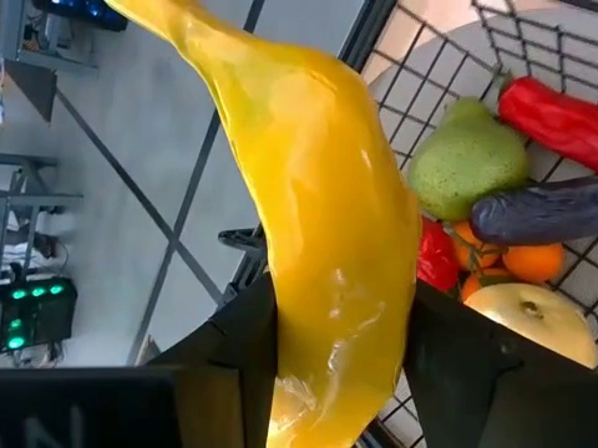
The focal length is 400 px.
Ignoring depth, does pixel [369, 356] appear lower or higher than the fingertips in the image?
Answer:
lower
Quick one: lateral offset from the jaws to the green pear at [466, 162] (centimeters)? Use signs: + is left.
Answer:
-9.4
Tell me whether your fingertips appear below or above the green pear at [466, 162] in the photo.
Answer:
below
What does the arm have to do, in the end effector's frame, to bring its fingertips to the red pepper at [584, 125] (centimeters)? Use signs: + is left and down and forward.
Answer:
-17.1, -3.0, 16.7
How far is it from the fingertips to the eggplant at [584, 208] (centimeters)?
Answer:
18.1
